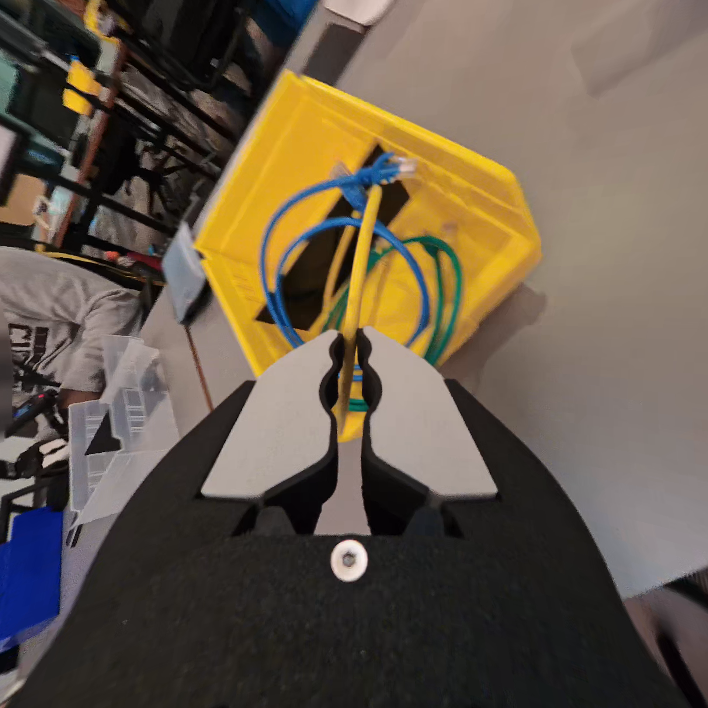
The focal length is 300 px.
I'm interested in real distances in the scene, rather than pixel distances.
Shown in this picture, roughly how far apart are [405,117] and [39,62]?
5.768ft

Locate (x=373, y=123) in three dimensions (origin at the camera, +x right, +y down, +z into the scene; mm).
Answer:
(15, -178, 229)

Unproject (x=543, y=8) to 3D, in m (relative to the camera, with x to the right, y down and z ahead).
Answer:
(0.165, -0.299, 0.258)

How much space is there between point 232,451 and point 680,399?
0.798 feet

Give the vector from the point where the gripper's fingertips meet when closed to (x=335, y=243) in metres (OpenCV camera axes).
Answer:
(-0.017, -0.100, 0.152)

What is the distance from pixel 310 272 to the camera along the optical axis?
30.2cm

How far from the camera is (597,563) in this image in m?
0.052

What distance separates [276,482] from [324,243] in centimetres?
26.1

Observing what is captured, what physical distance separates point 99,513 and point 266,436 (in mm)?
672

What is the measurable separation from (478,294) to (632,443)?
13.0 cm

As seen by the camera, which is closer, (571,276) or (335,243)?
(571,276)

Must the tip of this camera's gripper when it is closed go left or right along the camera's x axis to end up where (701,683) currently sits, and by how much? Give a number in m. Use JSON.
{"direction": "right", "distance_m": 0.638}

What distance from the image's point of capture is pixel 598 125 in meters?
0.220

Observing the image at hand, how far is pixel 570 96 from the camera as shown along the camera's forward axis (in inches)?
9.22

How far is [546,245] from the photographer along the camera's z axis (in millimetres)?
228

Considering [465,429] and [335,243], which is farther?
[335,243]

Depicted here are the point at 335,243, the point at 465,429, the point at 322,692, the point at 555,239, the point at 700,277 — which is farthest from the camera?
the point at 335,243

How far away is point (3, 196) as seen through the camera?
27.54 inches

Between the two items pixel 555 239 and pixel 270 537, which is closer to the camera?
pixel 270 537

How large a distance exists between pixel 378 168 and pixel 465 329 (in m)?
0.122

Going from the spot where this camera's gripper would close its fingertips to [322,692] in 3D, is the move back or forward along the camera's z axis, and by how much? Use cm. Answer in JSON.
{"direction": "back", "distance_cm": 10.6}

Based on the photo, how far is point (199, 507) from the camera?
6.0 cm

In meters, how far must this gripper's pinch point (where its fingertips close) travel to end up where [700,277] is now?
0.213

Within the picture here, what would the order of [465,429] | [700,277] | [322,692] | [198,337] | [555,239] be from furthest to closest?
[198,337]
[555,239]
[700,277]
[465,429]
[322,692]

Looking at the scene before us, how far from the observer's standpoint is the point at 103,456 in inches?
24.28

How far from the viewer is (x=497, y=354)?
237 mm

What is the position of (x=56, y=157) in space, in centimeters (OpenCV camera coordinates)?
(-296.9, -196.0, 296.5)
